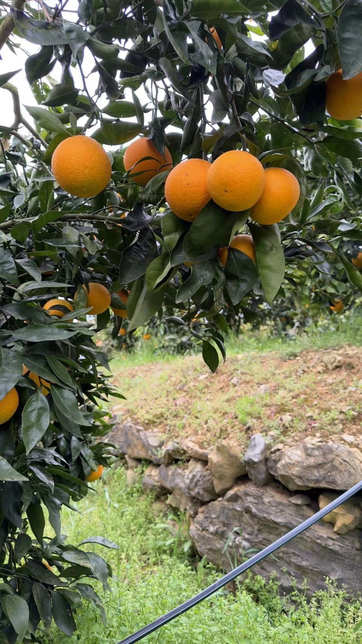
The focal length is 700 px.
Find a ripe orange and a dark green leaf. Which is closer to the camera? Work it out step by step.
Ripe orange: at (188, 188), depth: about 93.1 cm
Dark green leaf: at (35, 420), depth: about 106.9 cm
Compare the depths: 93.1 < 106.9
Closer: ripe orange
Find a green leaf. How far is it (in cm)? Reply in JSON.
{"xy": [268, 261], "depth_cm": 98.5}
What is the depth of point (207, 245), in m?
0.949
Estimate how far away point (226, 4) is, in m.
0.842
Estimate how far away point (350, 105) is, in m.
0.935
